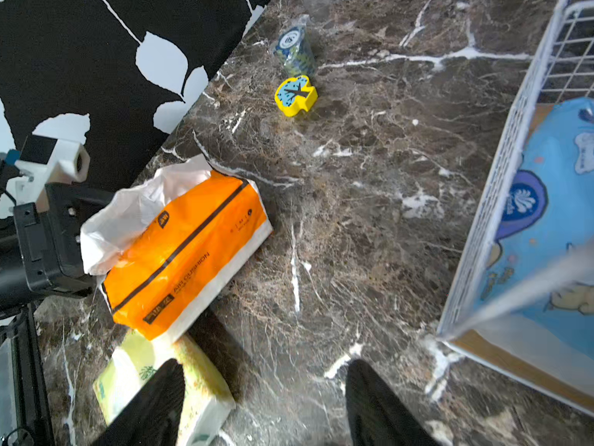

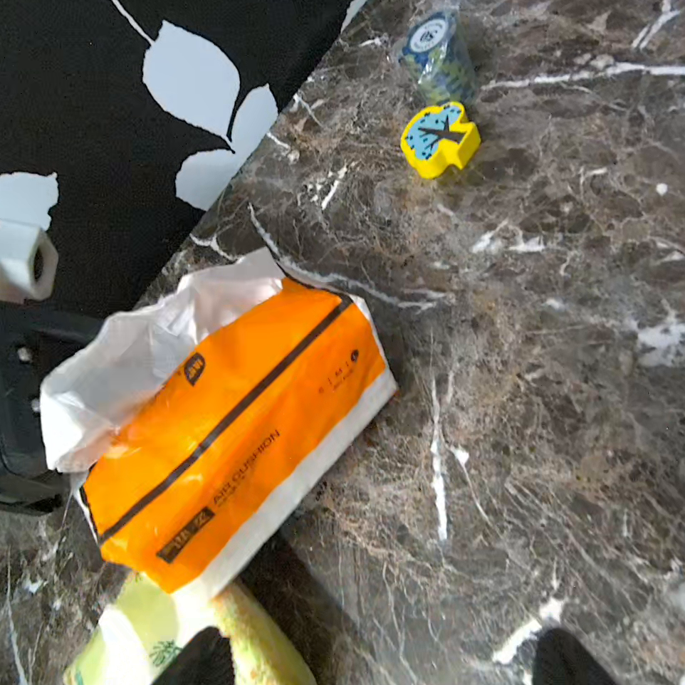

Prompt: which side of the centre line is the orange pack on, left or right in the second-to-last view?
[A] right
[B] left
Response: [B]

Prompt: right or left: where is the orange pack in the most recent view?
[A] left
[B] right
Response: [A]

